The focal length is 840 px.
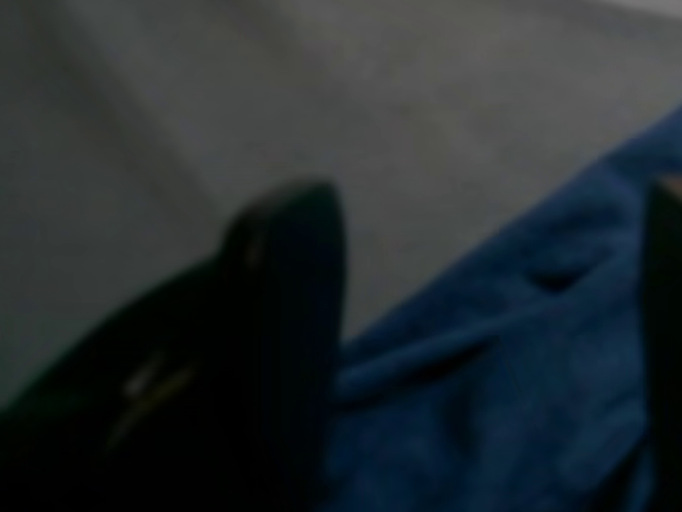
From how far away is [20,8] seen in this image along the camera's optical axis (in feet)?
0.74

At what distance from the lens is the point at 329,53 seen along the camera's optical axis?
0.831ft

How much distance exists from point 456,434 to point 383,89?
105 mm

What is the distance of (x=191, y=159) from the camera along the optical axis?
0.23 m

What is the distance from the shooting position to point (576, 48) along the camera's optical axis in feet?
0.94

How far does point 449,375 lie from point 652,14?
169 millimetres

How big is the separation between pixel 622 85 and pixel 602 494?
0.15 metres

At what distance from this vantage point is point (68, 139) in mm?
222

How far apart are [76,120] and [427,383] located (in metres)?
0.11

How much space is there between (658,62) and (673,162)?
4.0 centimetres

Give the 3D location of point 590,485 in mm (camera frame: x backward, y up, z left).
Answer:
(-234, -68, -73)

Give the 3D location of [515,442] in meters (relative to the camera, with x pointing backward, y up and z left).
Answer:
(-0.233, -0.053, -0.050)

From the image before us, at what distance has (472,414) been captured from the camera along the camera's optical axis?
0.756ft

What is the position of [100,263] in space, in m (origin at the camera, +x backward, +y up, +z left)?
(-0.218, -0.002, 0.056)

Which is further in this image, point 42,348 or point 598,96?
point 598,96

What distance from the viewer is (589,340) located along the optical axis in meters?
0.25

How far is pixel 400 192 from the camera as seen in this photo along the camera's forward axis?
0.824ft

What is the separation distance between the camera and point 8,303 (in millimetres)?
209

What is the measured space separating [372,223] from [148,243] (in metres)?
0.06
